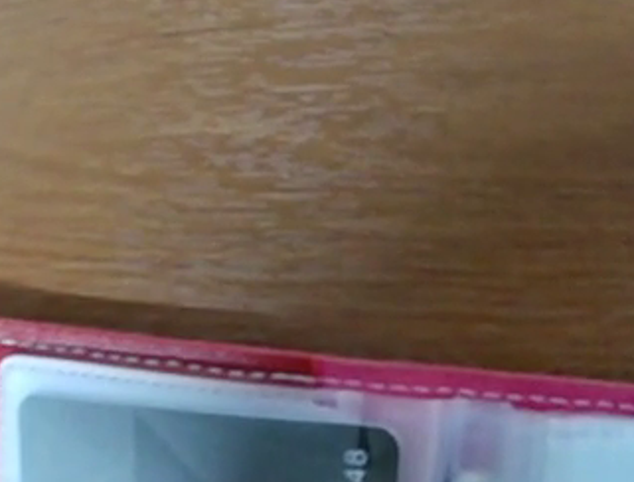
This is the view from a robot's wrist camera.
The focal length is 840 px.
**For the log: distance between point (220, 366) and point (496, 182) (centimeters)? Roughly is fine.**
5 cm.

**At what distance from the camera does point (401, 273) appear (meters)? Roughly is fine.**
0.11 m.

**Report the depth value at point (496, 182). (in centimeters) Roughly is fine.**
11 cm.

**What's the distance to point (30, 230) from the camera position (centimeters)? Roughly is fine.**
12 cm.

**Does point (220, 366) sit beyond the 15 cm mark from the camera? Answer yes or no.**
No.

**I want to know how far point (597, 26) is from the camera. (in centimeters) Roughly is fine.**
10 cm.

